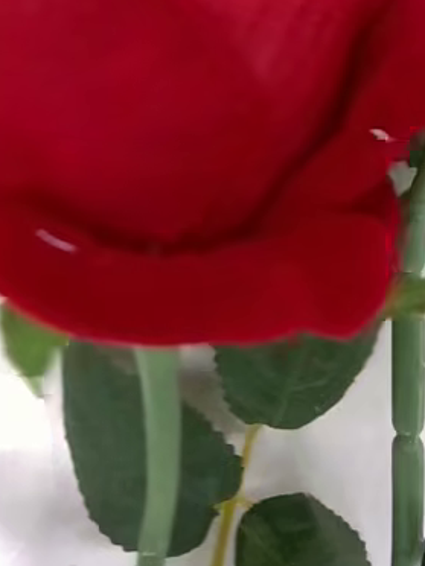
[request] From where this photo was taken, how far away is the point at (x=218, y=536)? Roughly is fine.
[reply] approx. 6 inches
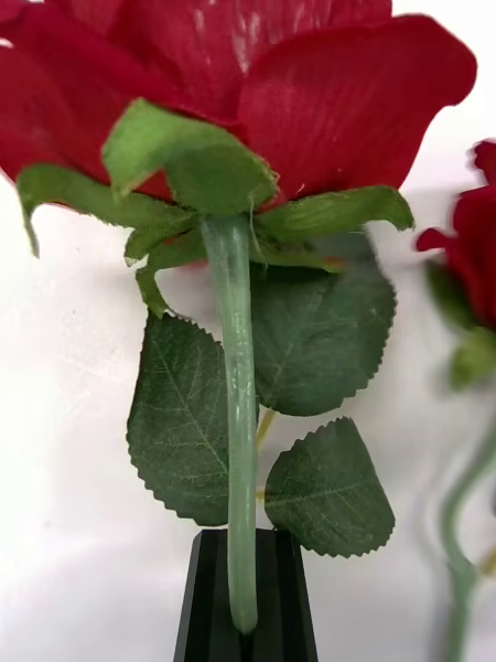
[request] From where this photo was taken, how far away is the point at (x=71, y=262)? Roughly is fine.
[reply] approx. 5 inches
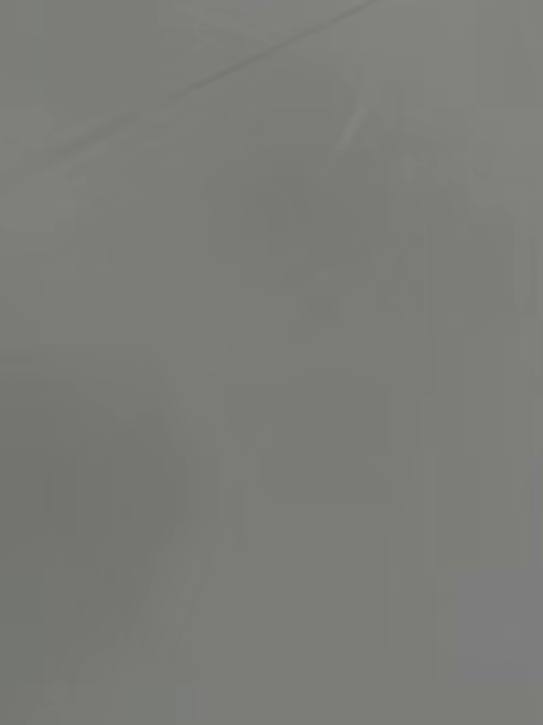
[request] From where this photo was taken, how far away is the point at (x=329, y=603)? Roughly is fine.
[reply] approx. 9 inches
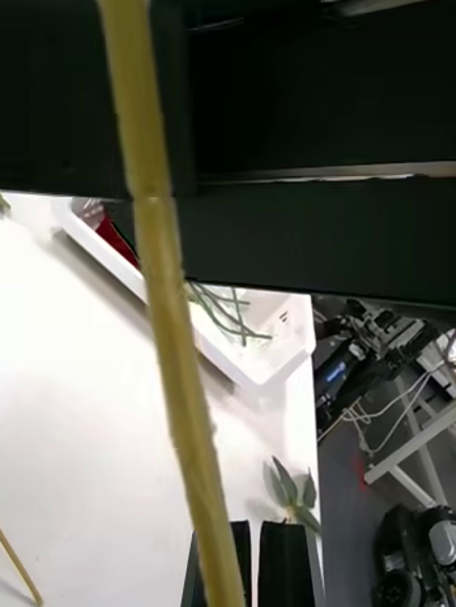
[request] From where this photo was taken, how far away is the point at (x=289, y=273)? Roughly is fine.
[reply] approx. 3 inches
